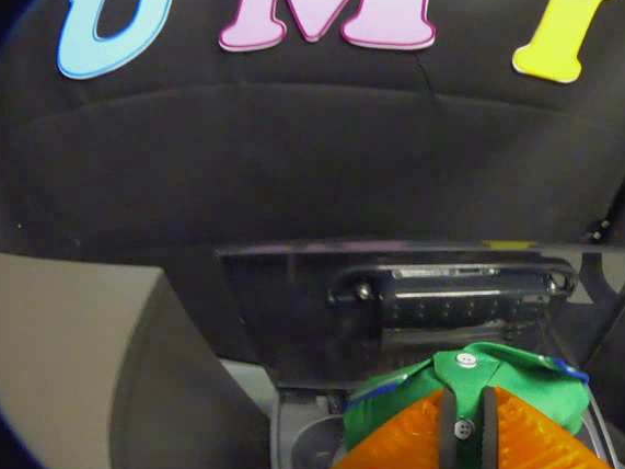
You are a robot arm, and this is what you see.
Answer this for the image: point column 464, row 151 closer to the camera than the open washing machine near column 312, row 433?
no
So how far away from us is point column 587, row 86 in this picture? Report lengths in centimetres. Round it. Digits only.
49
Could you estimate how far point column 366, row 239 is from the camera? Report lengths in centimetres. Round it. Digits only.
75
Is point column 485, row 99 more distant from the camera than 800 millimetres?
no
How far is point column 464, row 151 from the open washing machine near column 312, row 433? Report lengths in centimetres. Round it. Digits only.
59
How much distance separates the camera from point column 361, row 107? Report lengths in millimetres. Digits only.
580
